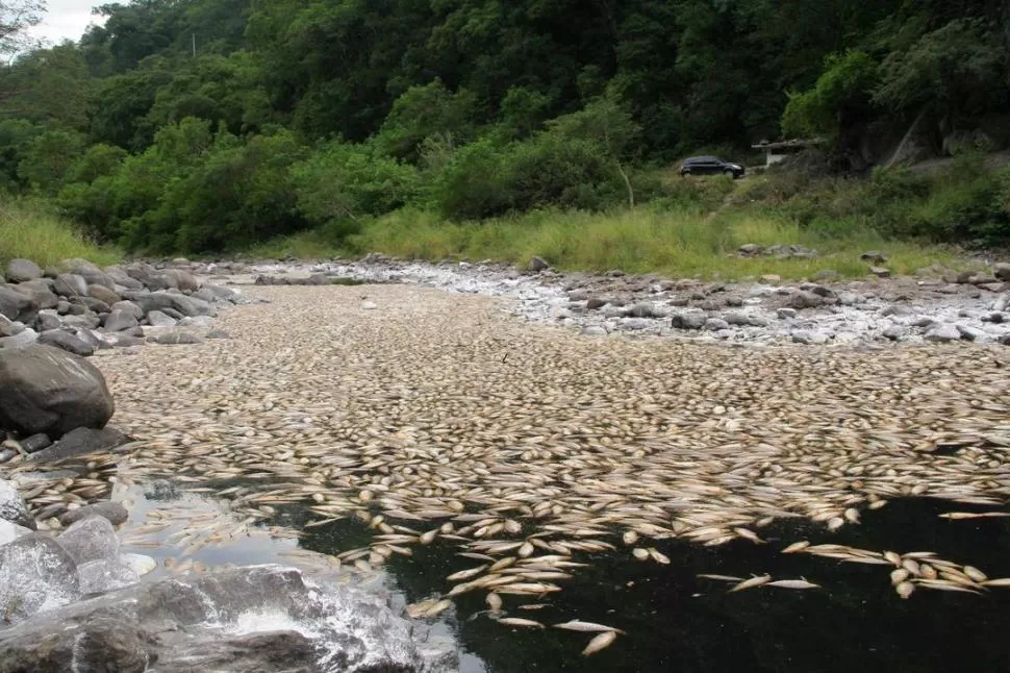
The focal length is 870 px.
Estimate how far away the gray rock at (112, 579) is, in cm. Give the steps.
Edge pixels: (79, 589), (137, 574)
True size ≈ 26.3 cm
Apparent size = √((137 - 79)² + (589 - 574)²) = 60 px
Depth = focal length × true size / apparent size = 870 × 26.3 / 60 = 381.4 cm
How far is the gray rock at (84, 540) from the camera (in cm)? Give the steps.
Edge pixels: (60, 546), (114, 526)
True size ≈ 26.3 cm
Apparent size = √((114 - 60)² + (546 - 526)²) = 58 px
Depth = focal length × true size / apparent size = 870 × 26.3 / 58 = 394.5 cm
